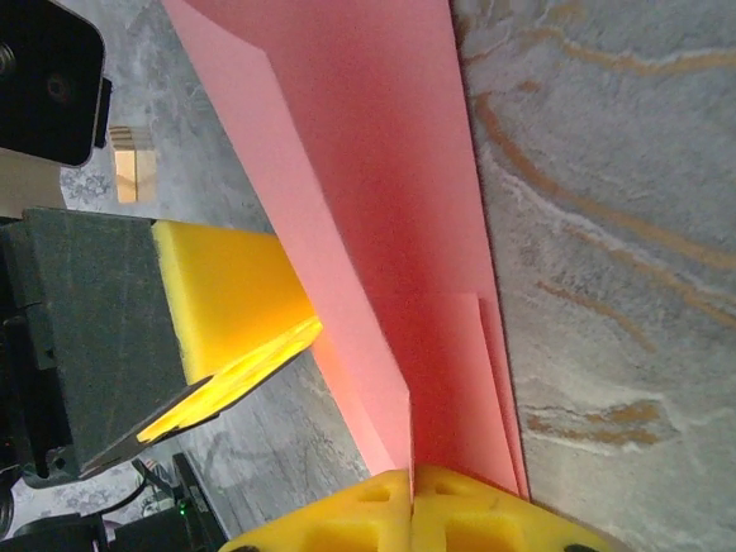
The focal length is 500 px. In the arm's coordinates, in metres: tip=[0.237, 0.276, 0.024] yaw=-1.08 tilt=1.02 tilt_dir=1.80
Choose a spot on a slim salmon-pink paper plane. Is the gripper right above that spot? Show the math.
Slim salmon-pink paper plane: at (336, 95)
Spot straight below the gripper: (452, 475)
Gap right in the picture ≈ -0.007 m
Gap up in the picture ≈ 0.071 m
Picture right, in the arm's axes = (cos(yaw), sin(yaw)) = (cos(-1.08), sin(-1.08)) = (0.471, -0.882)
Picture up, in the arm's axes = (-sin(yaw), cos(yaw)) = (0.882, 0.471)
Move = gap right · picture right + gap up · picture up = -0.007 · (0.471, -0.882) + 0.071 · (0.882, 0.471) = (0.059, 0.040) m
New position = tip + move = (0.237, 0.276) + (0.059, 0.040) = (0.296, 0.316) m
Length of the move = √(0.059² + 0.040²) = 0.071 m
Lined up (within 0.02 m)? 0.071 ≥ 0.02, so no
